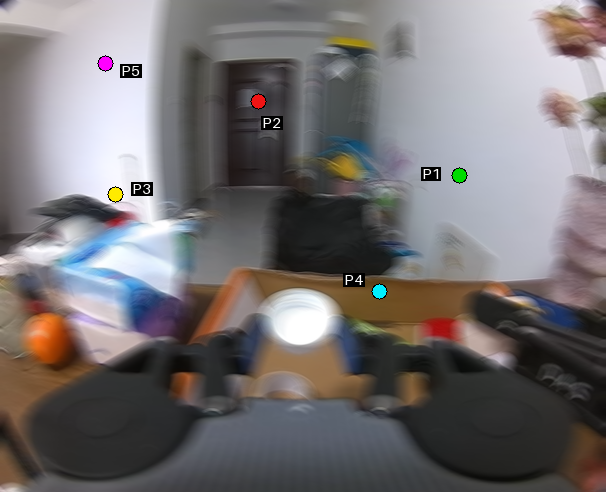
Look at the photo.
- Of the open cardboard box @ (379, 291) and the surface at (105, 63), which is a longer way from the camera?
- The surface at (105, 63) is the farther one.
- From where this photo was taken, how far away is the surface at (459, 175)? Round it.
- Estimated at 116 cm.
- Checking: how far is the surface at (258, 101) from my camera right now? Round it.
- Approximately 395 cm.
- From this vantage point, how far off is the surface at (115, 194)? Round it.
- 224 cm.
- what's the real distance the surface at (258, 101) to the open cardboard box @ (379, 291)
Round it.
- Around 441 cm.
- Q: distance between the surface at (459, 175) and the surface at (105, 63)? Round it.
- roughly 297 cm
